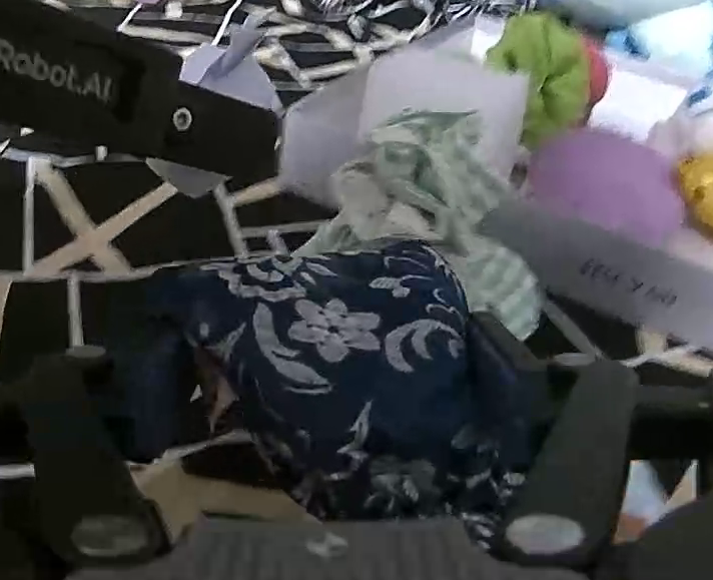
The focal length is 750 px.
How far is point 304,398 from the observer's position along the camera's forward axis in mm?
120

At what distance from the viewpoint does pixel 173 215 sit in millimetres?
291

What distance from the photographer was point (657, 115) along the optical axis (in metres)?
0.408

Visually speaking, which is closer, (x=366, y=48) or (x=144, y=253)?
(x=144, y=253)

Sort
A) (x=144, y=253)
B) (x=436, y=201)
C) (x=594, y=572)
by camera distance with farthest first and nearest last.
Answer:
1. (x=144, y=253)
2. (x=436, y=201)
3. (x=594, y=572)

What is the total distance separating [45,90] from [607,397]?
0.281ft

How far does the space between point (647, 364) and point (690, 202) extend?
8.5 centimetres

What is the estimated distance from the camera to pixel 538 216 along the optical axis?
258mm

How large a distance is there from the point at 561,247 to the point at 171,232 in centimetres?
14.6

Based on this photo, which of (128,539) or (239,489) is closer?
(128,539)

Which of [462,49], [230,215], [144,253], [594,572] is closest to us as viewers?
[594,572]

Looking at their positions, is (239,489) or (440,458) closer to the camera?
(440,458)

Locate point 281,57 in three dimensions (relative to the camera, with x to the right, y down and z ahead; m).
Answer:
(-0.046, -0.142, 0.441)

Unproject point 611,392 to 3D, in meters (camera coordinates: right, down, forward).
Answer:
(0.031, 0.014, 0.089)

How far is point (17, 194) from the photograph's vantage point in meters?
0.285

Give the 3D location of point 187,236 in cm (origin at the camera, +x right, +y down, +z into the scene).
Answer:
(-6.4, -1.9, 28.1)

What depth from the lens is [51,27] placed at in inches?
3.65

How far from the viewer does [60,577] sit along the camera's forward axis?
0.057m

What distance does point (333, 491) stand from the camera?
0.119 meters

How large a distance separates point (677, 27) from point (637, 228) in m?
0.207

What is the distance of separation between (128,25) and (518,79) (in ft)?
1.006

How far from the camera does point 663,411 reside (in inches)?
3.47

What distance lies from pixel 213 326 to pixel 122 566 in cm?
7.1
